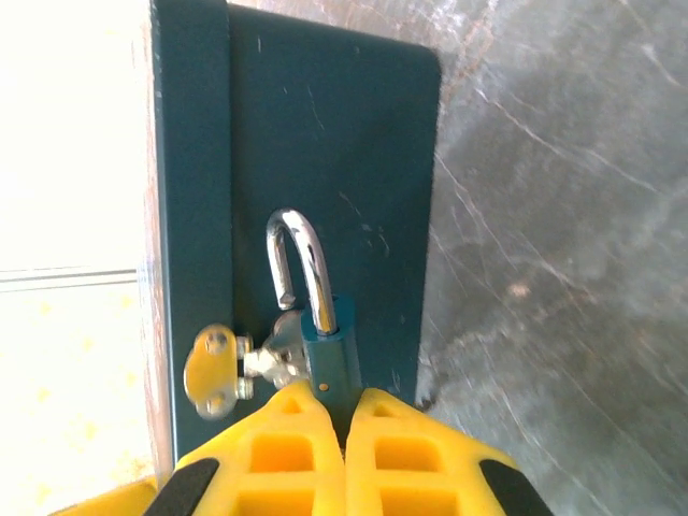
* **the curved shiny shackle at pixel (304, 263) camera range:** 80 mm.
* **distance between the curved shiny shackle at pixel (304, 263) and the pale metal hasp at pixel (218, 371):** 39 mm.
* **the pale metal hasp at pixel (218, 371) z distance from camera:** 98 mm.
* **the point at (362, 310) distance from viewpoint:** 119 mm.
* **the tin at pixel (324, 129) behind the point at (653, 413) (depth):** 28 mm.
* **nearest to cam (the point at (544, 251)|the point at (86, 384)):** The point at (544, 251).
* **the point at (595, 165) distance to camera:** 82 mm.
